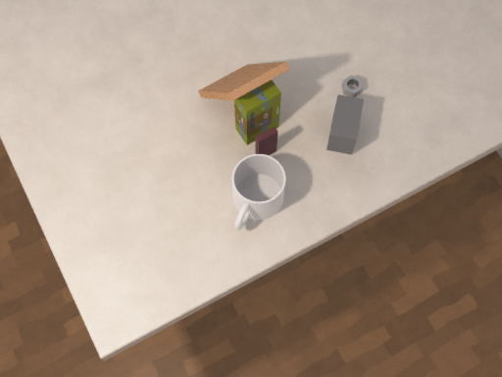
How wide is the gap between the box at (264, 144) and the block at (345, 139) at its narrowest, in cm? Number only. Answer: 8.5
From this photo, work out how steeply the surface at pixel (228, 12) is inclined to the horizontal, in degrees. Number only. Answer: 0
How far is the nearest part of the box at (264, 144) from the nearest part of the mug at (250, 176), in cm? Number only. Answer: 2.2
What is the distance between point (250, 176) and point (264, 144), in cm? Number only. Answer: 6.4
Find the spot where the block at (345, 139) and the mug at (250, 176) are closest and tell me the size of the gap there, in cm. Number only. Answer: 10.2
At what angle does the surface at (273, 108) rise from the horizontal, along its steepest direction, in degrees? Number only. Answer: 90
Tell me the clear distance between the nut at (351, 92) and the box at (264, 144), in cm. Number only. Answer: 16.0
